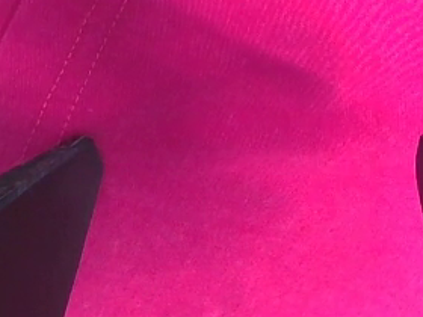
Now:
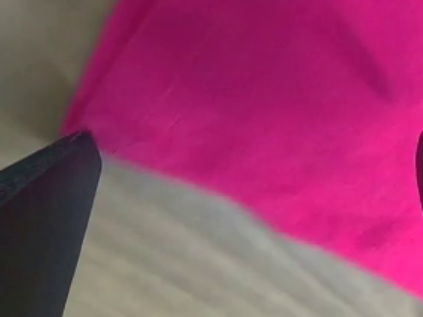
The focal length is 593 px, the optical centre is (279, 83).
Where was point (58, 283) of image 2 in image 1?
on the gripper
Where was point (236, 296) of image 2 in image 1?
out of view
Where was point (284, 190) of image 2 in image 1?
out of view
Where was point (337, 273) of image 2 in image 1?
out of view
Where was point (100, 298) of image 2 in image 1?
out of view
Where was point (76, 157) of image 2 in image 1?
on the gripper
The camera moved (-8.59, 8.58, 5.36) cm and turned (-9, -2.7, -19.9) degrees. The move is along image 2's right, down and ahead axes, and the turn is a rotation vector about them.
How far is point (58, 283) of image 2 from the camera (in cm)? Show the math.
Match in image 1: it moves with the camera, so can't triangulate
Estimated depth: about 12.6 cm
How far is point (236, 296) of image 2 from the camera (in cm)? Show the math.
Match in image 1: out of view, so can't triangulate
Estimated depth: about 19.2 cm
